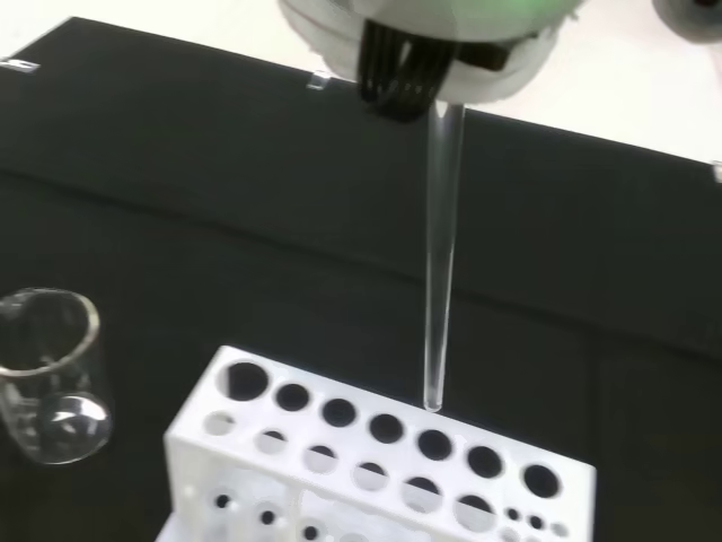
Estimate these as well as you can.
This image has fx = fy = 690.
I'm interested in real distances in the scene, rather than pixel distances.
The distance separating pixel [108, 104] and pixel [222, 270] is roughly 11.9 inches.
The camera sees pixel [425, 167] at a depth of 30.1 inches.
Depth-wise, of pixel [542, 227] and pixel [222, 270], the nearer is pixel [222, 270].
From the lens, pixel [292, 122] is about 31.5 inches away.
Checking pixel [69, 525] against pixel [108, 104], the one with less depth is pixel [69, 525].
The 3D distance between pixel [648, 329] and pixel [69, 525] comes to 19.0 inches.
Along the camera's viewing axis, pixel [648, 329] is 24.2 inches out.
